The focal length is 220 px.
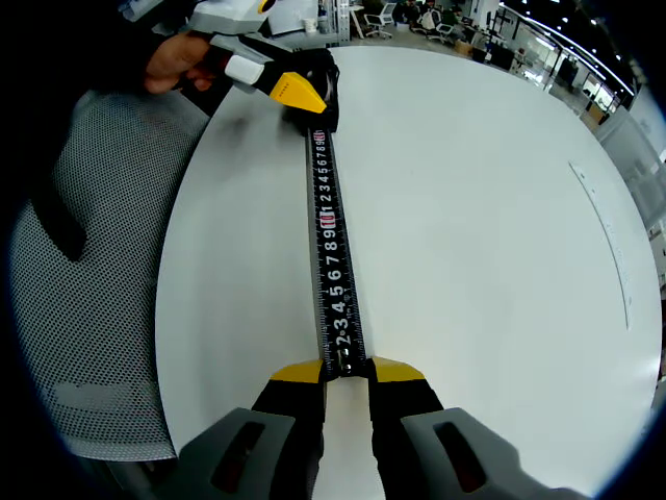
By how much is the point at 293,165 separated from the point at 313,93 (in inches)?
2.78

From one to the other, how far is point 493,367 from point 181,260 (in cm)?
26.5

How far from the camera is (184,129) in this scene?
21.7 cm

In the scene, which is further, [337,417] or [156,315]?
[156,315]

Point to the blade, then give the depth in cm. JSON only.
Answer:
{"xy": [331, 261], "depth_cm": 13.0}

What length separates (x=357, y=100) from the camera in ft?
0.765

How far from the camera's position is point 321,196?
14.8 centimetres

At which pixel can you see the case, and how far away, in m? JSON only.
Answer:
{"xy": [317, 88], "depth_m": 0.163}

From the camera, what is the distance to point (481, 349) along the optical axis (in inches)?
4.79

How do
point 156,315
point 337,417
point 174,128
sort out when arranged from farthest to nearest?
point 174,128, point 156,315, point 337,417

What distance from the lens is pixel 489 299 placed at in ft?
0.442

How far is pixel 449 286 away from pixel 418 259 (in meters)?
0.029

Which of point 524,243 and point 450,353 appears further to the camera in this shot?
point 524,243

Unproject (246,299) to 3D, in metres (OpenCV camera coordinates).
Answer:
(-0.068, 0.031, 0.143)

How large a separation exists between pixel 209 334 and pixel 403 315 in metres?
0.138

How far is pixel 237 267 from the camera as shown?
0.153 metres

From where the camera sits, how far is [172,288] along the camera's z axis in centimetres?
14.8

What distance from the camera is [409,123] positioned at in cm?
21.0

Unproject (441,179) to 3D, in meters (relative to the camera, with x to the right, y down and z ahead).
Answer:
(0.090, -0.069, 0.177)
